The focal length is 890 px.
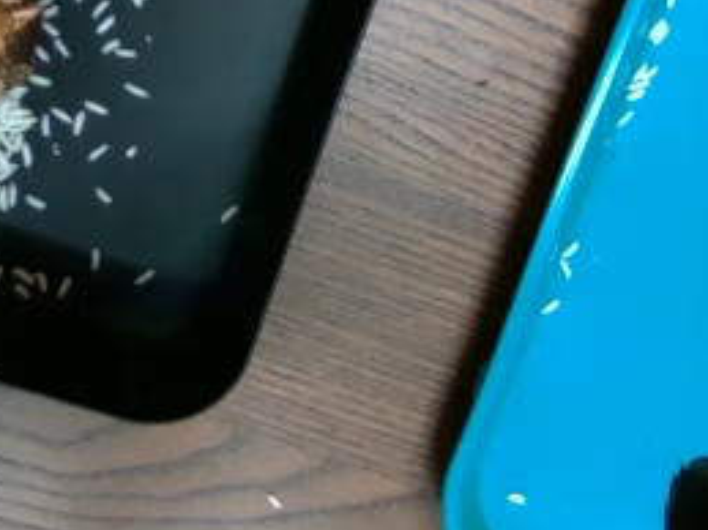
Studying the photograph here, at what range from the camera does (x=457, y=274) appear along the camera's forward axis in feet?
0.925

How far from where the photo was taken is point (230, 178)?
258 mm

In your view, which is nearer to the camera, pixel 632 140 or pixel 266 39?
pixel 266 39

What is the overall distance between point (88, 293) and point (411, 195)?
0.101 m

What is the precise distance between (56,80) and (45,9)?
0.020 meters

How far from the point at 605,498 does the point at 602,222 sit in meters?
0.093

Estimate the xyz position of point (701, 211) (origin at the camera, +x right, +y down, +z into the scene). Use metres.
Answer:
(0.106, -0.017, 0.288)

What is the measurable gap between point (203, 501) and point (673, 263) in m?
0.165

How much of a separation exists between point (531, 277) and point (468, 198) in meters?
0.030

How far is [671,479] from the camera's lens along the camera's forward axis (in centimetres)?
31.2

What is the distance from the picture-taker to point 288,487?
0.291m

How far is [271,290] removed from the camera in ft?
0.829

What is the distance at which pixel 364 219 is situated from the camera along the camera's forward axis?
27.2 cm

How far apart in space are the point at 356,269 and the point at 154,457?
0.087m

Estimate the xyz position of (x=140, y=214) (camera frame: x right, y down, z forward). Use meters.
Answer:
(-0.063, -0.015, 0.255)

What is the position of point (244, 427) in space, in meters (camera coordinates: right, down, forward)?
(-0.035, 0.051, 0.283)

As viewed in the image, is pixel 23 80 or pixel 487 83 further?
pixel 487 83

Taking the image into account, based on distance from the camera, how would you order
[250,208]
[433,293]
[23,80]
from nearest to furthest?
[23,80] < [250,208] < [433,293]

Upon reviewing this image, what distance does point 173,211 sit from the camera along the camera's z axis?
257 mm

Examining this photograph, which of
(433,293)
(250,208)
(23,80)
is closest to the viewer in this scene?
(23,80)

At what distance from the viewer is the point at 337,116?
0.261 meters

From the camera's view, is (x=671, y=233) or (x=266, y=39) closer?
(x=266, y=39)

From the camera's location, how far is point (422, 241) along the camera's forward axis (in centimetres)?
27.7
